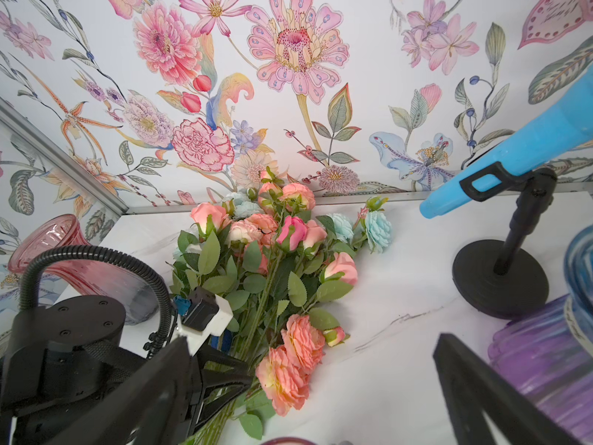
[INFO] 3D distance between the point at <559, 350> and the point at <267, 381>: 29.8 cm
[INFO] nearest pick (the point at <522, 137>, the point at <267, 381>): the point at <522, 137>
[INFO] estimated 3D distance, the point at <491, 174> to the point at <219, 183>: 56.5 cm
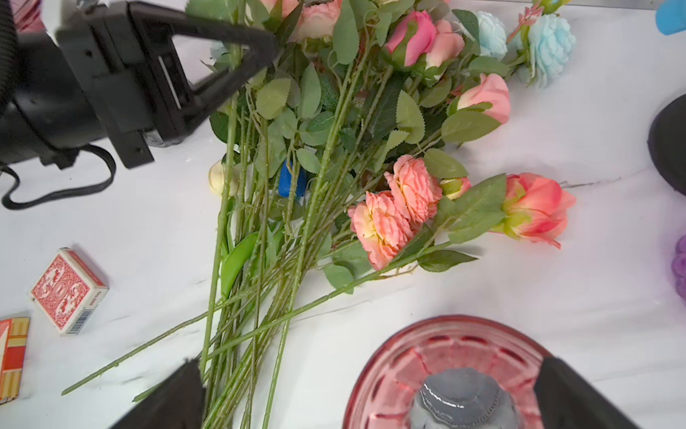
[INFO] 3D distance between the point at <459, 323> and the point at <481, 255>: 22.3 cm
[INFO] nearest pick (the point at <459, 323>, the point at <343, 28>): the point at <459, 323>
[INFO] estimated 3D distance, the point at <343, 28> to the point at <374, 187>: 15.1 cm
